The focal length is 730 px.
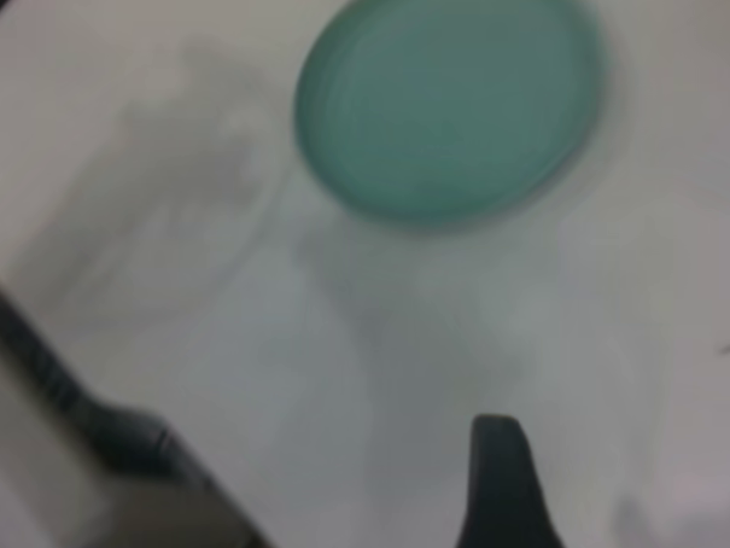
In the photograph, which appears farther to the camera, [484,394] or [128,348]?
[128,348]

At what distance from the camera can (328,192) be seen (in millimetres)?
482

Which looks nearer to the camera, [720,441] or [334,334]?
[720,441]

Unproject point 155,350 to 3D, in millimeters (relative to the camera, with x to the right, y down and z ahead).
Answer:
(-142, 52, 497)

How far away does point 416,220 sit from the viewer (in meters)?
0.45

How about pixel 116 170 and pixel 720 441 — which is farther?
pixel 116 170

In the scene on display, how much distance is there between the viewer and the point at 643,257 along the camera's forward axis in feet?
1.31

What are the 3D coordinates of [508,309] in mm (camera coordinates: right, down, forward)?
(81, 20, 417)

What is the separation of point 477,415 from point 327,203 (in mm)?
176

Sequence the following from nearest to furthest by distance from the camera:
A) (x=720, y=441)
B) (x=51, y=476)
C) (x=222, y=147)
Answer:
(x=720, y=441) < (x=222, y=147) < (x=51, y=476)

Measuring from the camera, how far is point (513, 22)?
478 mm

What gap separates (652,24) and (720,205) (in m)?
0.13

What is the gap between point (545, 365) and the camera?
15.65 inches

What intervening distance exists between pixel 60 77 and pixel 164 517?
0.64m

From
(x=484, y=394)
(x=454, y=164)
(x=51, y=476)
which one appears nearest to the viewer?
(x=484, y=394)

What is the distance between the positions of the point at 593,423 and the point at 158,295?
0.30 m

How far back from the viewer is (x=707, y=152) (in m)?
0.41

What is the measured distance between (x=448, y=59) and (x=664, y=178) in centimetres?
15.8

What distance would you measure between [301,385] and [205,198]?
167 millimetres

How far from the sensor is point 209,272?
1.658 ft

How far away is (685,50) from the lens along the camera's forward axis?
0.44 metres

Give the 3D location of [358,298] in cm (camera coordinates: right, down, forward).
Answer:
(-0.4, 1.5, 45.5)

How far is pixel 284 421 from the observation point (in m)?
0.44
